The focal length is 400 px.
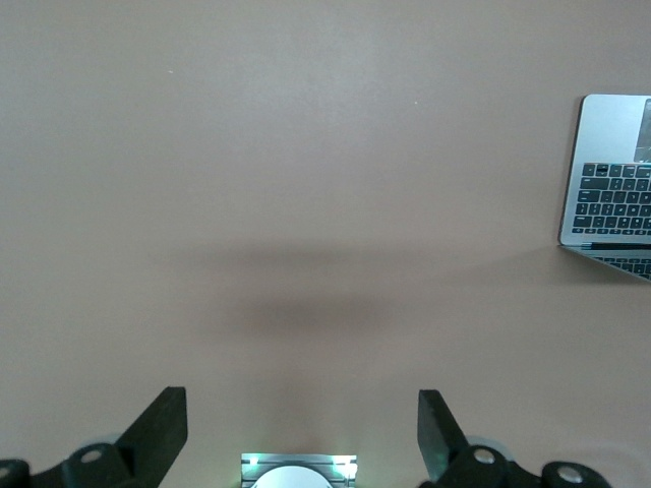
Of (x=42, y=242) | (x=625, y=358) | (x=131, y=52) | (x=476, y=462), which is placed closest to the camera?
(x=476, y=462)

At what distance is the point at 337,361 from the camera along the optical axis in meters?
0.618

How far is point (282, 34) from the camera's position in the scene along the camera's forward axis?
0.508m

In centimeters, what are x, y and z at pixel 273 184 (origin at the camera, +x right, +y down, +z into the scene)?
(-7.8, -9.0, 55.3)

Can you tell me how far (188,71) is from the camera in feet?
1.695

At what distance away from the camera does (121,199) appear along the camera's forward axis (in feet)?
1.819

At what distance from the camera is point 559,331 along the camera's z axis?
61.3 cm

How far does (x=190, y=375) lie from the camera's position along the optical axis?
2.036 ft

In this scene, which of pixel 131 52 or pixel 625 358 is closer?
pixel 131 52

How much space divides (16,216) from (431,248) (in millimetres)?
599

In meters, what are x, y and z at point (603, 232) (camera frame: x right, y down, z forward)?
(0.403, -0.024, 0.572)

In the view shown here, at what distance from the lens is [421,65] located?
520mm

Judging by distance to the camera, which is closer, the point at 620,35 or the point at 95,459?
the point at 95,459

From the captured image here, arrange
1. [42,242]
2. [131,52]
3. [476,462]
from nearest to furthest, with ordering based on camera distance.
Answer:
1. [476,462]
2. [131,52]
3. [42,242]

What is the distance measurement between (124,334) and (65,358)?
10.5 centimetres

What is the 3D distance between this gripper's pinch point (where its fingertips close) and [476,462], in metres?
0.080

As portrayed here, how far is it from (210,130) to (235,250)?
170 millimetres

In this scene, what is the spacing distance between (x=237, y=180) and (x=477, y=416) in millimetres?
536

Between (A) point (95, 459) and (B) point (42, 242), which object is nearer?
(A) point (95, 459)

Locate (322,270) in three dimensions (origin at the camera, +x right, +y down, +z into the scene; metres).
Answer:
(-0.008, 0.033, 0.583)

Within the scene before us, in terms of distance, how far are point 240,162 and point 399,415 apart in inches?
18.48

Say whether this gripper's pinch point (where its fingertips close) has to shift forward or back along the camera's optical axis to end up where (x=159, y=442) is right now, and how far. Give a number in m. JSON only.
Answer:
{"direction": "back", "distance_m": 0.038}

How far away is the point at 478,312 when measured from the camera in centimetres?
60.3

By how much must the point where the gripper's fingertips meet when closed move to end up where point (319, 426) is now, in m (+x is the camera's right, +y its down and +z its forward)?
(-0.004, 0.231, 0.482)

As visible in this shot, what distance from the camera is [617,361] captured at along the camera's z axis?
627 mm

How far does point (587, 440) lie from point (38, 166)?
0.956m

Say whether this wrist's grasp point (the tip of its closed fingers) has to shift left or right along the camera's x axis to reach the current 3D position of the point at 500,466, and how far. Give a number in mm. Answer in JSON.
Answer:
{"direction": "right", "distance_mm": 55}
